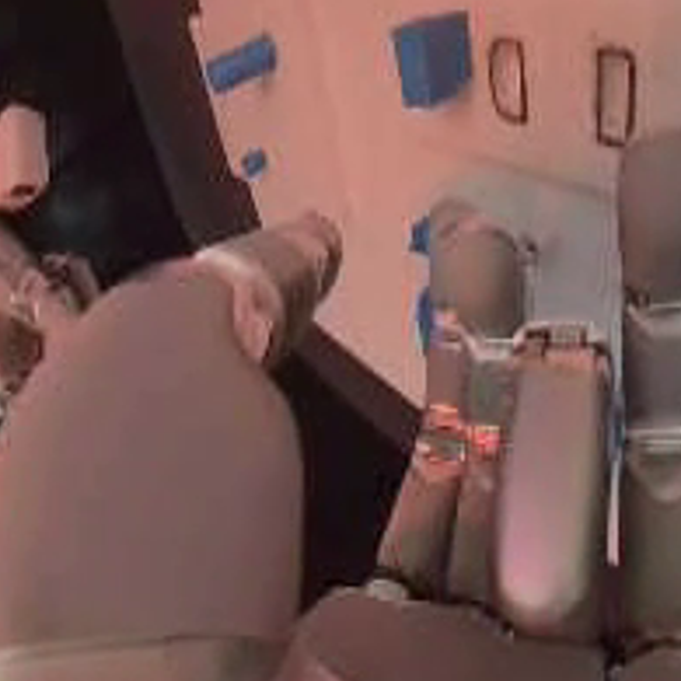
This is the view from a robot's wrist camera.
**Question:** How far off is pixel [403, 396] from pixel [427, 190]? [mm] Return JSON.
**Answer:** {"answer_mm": 147}

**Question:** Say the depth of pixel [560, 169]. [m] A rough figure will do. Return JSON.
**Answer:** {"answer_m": 0.14}

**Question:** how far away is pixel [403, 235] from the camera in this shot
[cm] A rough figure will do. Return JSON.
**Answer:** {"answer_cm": 24}

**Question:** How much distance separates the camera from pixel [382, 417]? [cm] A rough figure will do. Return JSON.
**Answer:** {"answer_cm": 37}

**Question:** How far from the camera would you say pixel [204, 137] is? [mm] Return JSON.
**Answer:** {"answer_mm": 426}

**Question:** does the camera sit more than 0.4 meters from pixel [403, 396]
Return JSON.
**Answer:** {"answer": false}

